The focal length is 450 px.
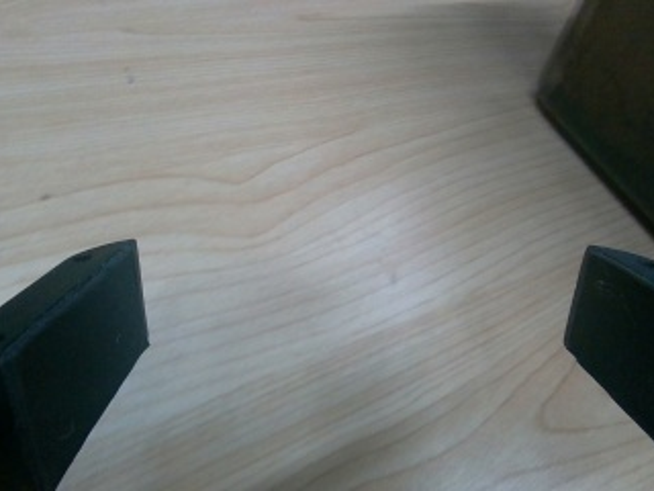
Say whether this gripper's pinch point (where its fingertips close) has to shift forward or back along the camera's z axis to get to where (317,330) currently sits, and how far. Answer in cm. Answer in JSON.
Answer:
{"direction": "forward", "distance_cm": 2.4}

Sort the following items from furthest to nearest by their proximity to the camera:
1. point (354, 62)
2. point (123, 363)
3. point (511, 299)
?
point (354, 62), point (511, 299), point (123, 363)

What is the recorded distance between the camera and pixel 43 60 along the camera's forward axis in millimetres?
189

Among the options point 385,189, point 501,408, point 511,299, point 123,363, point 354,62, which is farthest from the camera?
point 354,62

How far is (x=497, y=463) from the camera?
4.86 inches

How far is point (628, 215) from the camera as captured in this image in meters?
0.19

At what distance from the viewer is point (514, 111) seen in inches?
8.82

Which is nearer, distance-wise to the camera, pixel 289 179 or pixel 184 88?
pixel 289 179

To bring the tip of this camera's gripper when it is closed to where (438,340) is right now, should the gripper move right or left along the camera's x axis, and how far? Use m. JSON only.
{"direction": "right", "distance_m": 0.029}

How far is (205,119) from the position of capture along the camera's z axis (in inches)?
7.24

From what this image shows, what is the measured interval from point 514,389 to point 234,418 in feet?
0.28

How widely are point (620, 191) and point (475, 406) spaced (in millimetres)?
134

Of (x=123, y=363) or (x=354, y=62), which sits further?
(x=354, y=62)

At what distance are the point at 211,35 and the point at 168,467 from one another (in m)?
0.20

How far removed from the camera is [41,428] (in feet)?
0.20

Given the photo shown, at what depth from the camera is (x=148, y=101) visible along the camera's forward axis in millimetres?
185

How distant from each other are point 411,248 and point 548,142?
105 mm

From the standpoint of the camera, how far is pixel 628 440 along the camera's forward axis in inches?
5.25

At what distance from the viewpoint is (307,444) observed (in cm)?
11.9

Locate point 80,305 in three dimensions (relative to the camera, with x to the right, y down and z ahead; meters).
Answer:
(-0.039, 0.010, 0.069)

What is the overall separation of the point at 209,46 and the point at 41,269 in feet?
0.45

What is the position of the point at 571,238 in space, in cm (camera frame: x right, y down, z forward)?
(9.7, -0.3, 17.9)

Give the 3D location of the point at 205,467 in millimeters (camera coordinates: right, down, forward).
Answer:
(-31, 57, 113)

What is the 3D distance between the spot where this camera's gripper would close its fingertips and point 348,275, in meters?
0.04

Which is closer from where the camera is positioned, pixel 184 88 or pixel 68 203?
pixel 68 203

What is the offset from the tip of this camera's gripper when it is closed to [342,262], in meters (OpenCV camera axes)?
(-0.001, -0.002, 0.040)

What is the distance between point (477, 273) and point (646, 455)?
72 mm
